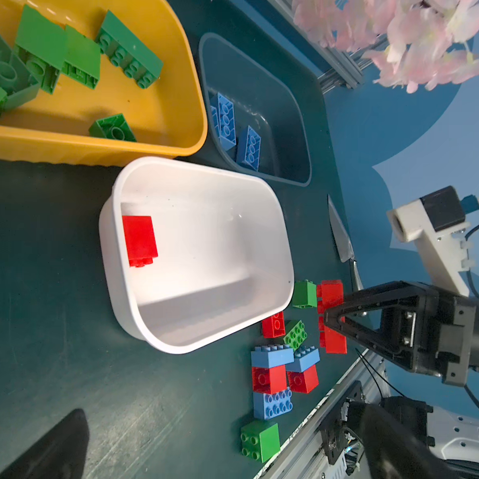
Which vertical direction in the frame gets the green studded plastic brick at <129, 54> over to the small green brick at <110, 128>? Down
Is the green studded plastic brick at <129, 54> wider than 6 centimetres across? No
